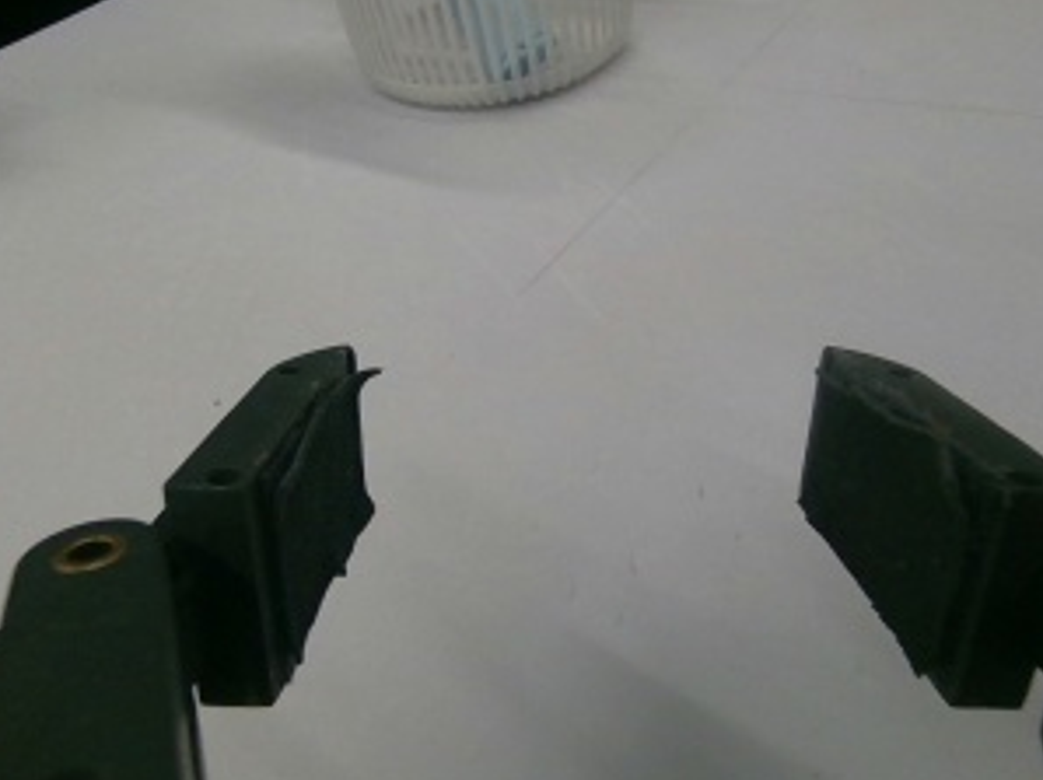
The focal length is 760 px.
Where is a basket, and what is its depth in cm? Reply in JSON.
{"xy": [481, 26], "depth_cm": 27.8}
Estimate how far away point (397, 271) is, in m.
0.24
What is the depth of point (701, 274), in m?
0.21
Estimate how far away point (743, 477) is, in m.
0.16
